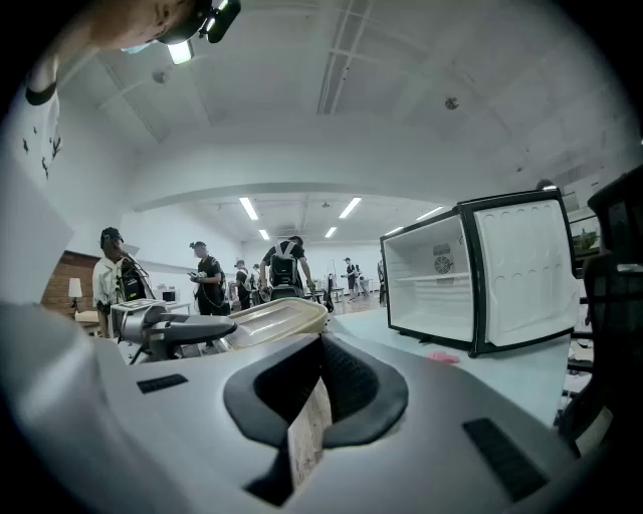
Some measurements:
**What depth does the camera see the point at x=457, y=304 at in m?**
around 0.54m

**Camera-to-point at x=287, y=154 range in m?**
around 1.57m

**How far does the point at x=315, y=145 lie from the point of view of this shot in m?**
around 1.64m

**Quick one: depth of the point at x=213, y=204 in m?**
around 2.98m

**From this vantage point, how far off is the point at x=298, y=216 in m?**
around 4.21m

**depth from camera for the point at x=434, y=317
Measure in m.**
around 0.60m

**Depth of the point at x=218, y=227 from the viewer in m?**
around 3.71m

